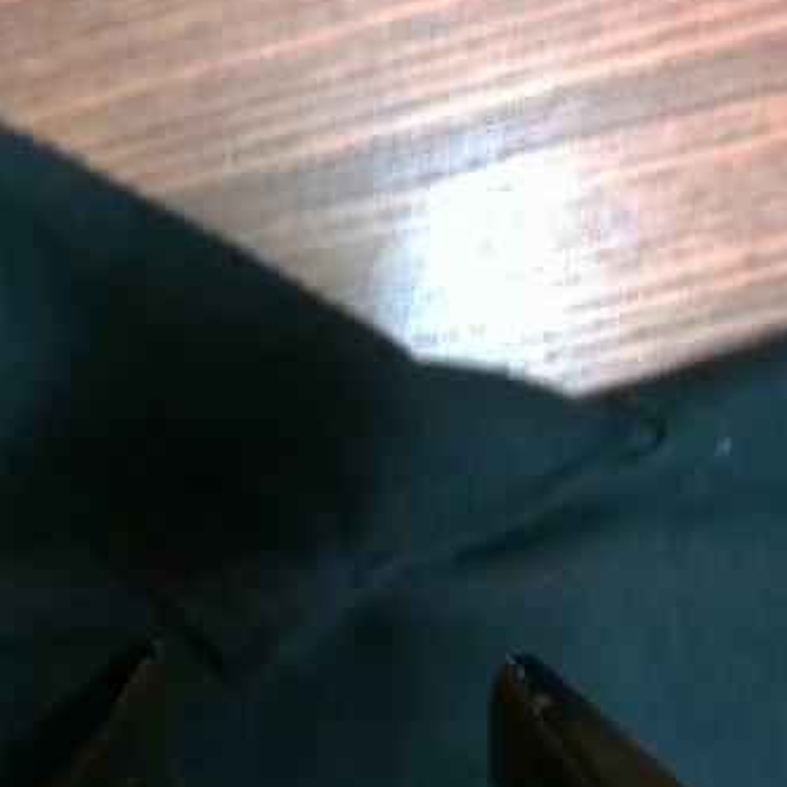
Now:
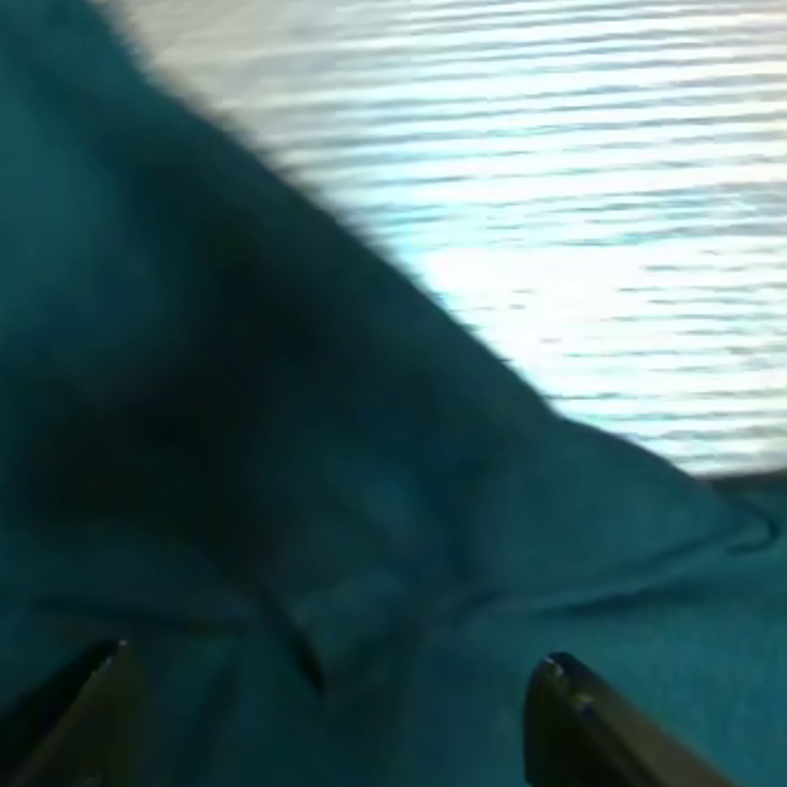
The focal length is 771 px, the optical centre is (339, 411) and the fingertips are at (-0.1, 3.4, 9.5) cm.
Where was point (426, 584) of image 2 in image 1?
[319, 558]
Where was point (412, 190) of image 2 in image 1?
[244, 159]
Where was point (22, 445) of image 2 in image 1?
out of view
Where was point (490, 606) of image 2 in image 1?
[386, 564]
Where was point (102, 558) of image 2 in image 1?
[12, 593]
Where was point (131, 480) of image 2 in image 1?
[25, 511]
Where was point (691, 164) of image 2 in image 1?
[514, 76]
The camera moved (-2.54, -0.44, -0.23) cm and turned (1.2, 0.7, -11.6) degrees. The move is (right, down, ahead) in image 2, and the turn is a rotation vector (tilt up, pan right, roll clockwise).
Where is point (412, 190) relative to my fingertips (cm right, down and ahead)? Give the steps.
Match in image 1: (244, 159)
Lens distortion: small
Without the rotation = (244, 159) rotated by (-1.2, -0.7, 11.6) degrees = (286, 162)
Shift in x = 286 - 412 = -126 px
Pixels from centre = 286 - 339 = -53 px
Depth = (focal length * move right - pixels from centre * move ahead) / shift = (771 * (-2.54) - (-53) * (-0.23)) / (-126) = (-1958.34 - 12.19) / (-126) = -1970.53 / (-126) = 15.6 cm
Right of the camera = (x - centre x) * depth / focal length = (412 - 339) * 15.6 / 771 = 1.5 cm
Down from the camera = (y - centre y) * depth / focal length = (190 - 411) * 15.6 / 771 = -4.5 cm
From the fingertips = (right, down, depth) - fingertips = (1.5, -4.5, 15.6) - (-0.1, 3.4, 9.5) = (1.6, -7.9, 6.1) cm
Between the fingers? no
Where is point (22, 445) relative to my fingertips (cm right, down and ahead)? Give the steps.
Match in image 1: out of view, so can't triangulate
Depth by eye ≈ 14.8 cm
Right of the camera = (x - centre x) * depth / focal length = (22 - 339) * 14.8 / 771 = -6.1 cm
Down from the camera = (y - centre y) * depth / focal length = (445 - 411) * 14.8 / 771 = 0.7 cm
From the fingertips = (right, down, depth) - fingertips = (-6.1, 0.7, 14.8) - (-0.1, 3.4, 9.5) = (-6.0, -2.7, 5.3) cm
Between the fingers? no
